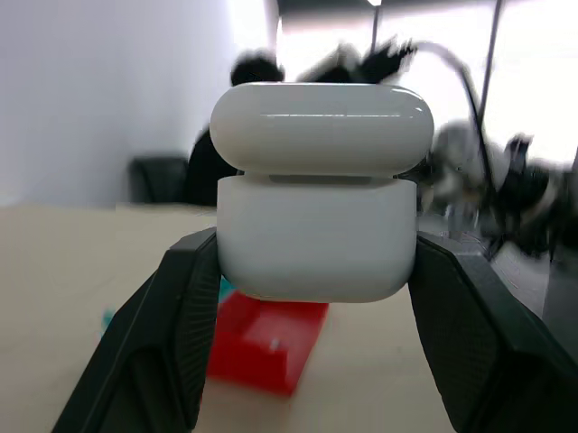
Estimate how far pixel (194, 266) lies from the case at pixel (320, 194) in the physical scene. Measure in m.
0.033
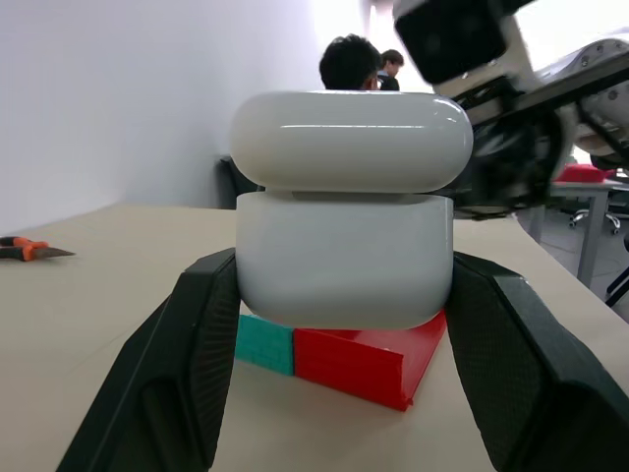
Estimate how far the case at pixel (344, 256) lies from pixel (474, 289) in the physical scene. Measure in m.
0.028
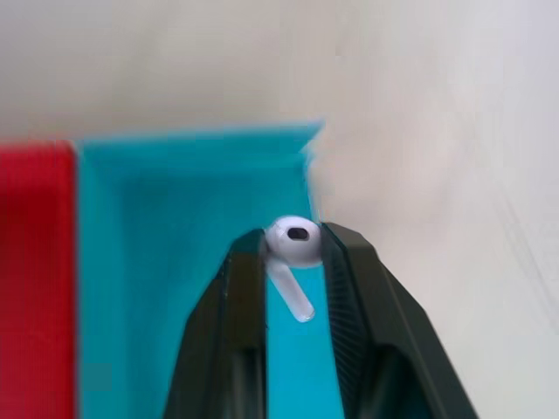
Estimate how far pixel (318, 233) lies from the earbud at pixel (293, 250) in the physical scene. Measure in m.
0.009
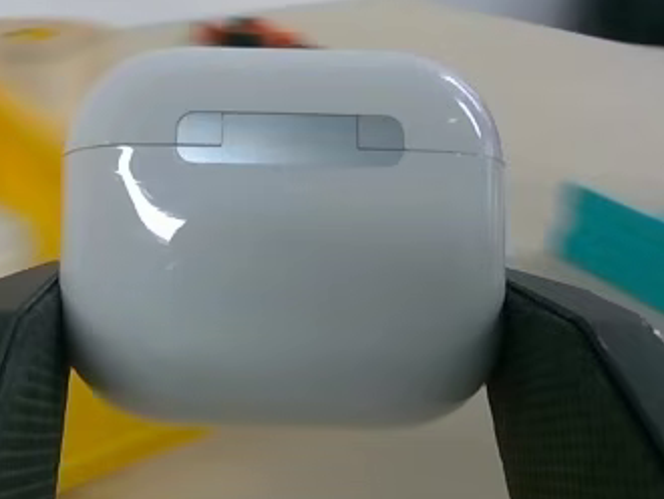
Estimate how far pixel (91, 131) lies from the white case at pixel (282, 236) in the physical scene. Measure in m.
0.025
